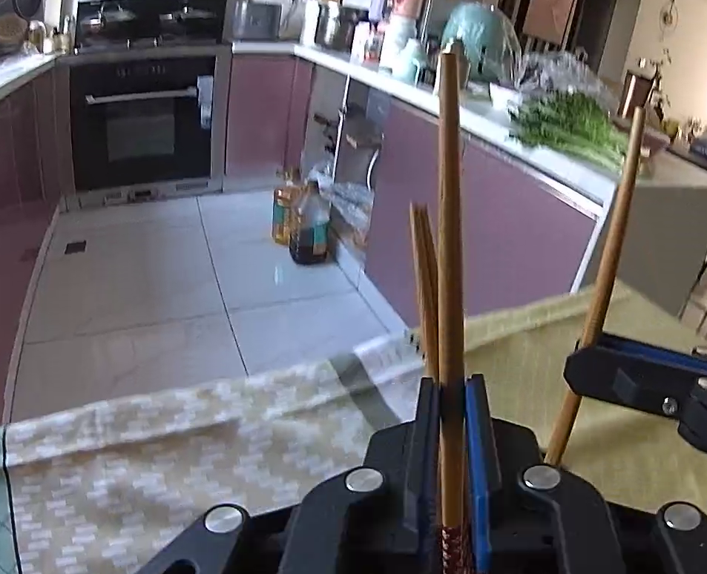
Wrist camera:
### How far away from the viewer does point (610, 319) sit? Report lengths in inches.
The depth is 18.3in.

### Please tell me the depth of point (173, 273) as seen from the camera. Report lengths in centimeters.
174.6cm, roughly.

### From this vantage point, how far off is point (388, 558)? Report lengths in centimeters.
Somewhere near 6.7cm.

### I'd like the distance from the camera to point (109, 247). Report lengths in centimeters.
It's roughly 182.9cm from the lens.

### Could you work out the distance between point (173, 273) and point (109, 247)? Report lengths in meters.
My estimate is 0.399m.

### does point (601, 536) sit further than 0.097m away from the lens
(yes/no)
No

